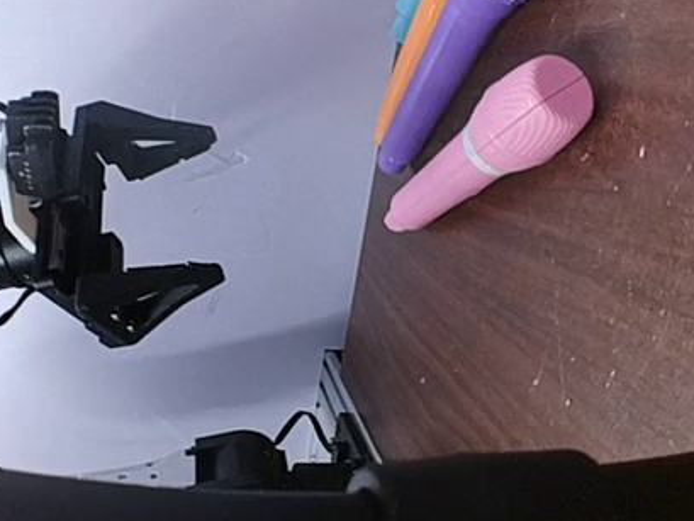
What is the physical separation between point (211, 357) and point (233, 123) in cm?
27.1

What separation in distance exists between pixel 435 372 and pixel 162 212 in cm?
35.7

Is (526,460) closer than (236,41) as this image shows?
Yes

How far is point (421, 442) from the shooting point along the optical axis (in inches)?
15.83

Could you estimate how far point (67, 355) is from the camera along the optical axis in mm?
622

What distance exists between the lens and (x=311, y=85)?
1.933 feet

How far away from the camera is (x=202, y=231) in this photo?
615 mm

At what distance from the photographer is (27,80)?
1.718ft

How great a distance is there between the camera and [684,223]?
0.190 meters

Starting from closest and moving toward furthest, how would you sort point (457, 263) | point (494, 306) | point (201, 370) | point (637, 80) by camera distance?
point (637, 80) → point (494, 306) → point (457, 263) → point (201, 370)

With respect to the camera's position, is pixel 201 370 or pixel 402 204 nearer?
pixel 402 204

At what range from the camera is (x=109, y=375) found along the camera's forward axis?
64.0 centimetres

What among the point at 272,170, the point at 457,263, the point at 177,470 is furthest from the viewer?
the point at 272,170

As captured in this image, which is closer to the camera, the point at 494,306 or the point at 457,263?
the point at 494,306

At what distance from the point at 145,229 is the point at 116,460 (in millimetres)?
312

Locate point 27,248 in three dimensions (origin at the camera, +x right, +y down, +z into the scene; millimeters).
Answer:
(-177, -6, 286)

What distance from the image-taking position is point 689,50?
0.188m

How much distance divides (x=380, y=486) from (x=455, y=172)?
269mm

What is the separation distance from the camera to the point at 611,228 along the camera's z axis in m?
0.232

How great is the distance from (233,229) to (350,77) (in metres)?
0.208

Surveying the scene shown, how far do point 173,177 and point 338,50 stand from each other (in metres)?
0.220

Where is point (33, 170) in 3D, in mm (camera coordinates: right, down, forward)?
(-147, -42, 240)

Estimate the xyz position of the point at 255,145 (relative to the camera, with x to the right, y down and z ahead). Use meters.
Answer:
(-0.098, -0.122, 0.598)
